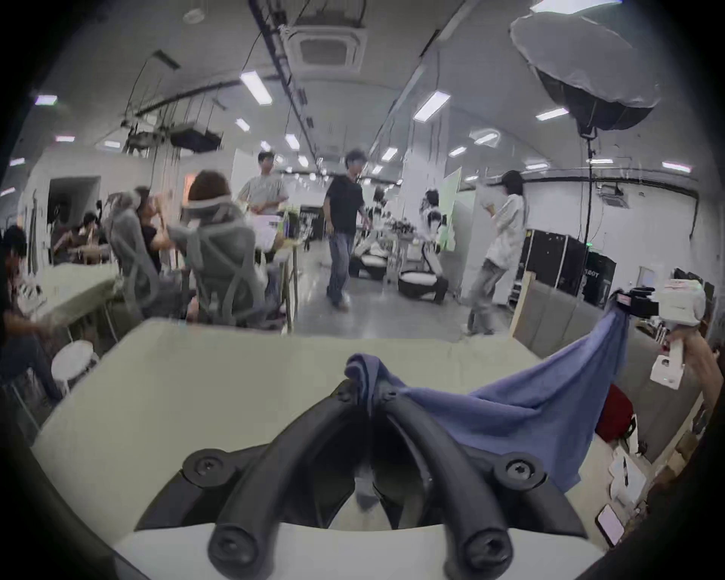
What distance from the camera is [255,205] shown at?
2136mm

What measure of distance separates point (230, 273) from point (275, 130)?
7.033m

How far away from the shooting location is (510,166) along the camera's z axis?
5637 mm

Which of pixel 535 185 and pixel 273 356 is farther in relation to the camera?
pixel 535 185

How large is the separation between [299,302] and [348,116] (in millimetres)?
6282

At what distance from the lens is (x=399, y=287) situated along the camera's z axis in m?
3.134

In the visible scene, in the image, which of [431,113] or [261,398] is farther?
[431,113]

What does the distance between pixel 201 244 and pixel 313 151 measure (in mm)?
7002

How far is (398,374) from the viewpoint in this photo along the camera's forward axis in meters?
0.717

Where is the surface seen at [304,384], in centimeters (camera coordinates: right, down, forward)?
(-18.1, 29.1, 61.3)

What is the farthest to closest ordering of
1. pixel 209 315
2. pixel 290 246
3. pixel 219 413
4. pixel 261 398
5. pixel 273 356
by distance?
pixel 290 246 > pixel 209 315 > pixel 273 356 > pixel 261 398 > pixel 219 413

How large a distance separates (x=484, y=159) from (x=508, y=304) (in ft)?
18.094

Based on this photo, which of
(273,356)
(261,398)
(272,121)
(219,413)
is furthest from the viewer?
(272,121)

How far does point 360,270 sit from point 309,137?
5.451 m

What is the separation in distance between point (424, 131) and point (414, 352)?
20.846 ft

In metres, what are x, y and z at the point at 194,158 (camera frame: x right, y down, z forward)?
(-5.155, -4.064, 4.395)

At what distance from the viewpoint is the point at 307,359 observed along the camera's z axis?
0.733m

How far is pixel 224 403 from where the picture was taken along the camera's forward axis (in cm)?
46.5

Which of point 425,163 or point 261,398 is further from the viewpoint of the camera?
point 425,163

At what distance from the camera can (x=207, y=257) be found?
2.650 feet

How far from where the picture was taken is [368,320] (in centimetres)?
232.0

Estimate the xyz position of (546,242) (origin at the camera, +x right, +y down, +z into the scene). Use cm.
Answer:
(355.9, -94.3, 311.8)

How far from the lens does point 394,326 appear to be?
2.231m
